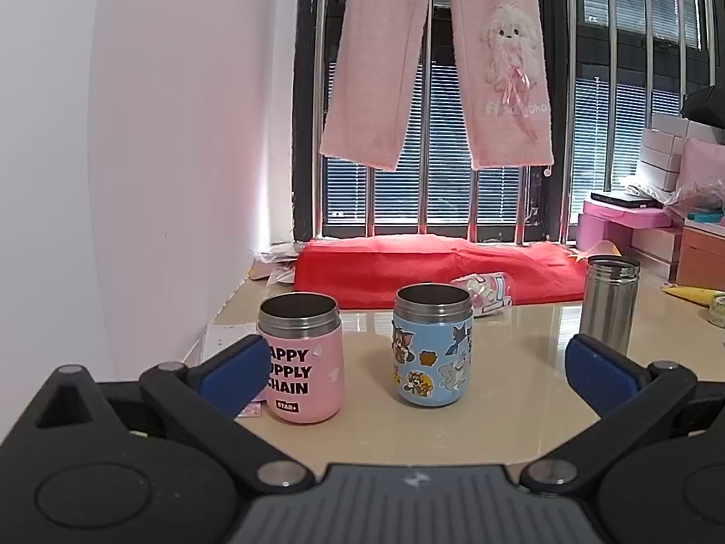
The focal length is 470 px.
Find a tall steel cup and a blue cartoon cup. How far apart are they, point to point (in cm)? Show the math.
Tall steel cup: at (608, 303), depth ≈ 46.9 cm
Blue cartoon cup: at (432, 346), depth ≈ 43.2 cm
Offset across the image ≈ 19.5 cm
Depth offset = 46.9 - 43.2 = 3.7 cm
Straight-line distance = √(offset across the image² + depth offset²) = √(19.5² + 3.7²) = 19.8 cm
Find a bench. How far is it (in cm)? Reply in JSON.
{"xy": [502, 430], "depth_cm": 41.2}
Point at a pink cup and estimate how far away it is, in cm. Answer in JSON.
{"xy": [299, 359], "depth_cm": 39.0}
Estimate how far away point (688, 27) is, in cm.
124.0
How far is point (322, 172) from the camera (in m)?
1.182
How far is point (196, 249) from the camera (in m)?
0.598
